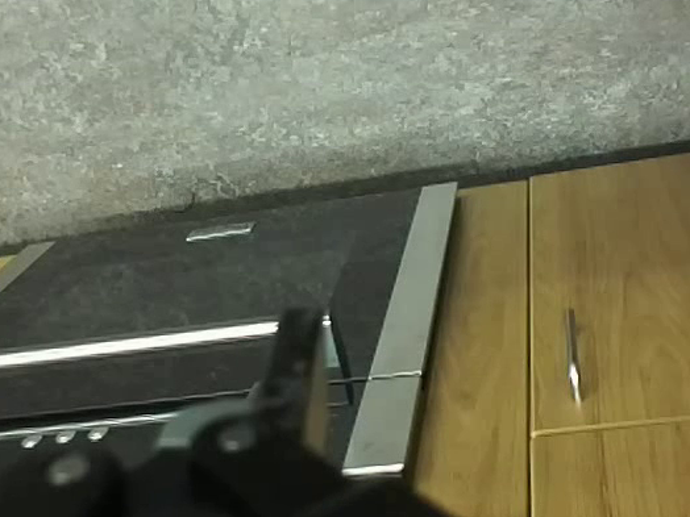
Prompt: What distance separates point (54, 87) from the camera?
Response: 141 centimeters.

Prompt: what depth is point (452, 116) at
Response: 132 centimeters.

Prompt: Depth reading at point (406, 73)?
Response: 131 centimeters.

Prompt: Depth estimate for point (77, 138), please.
Response: 144 centimeters.

Prompt: Which is at less depth: point (395, 146) or point (483, 365)?
Response: Point (483, 365).

Prompt: Point (77, 138) is how far from point (406, 73)?
Response: 50 centimeters.

Prompt: Find the depth of point (451, 336).
Response: 88 centimeters.

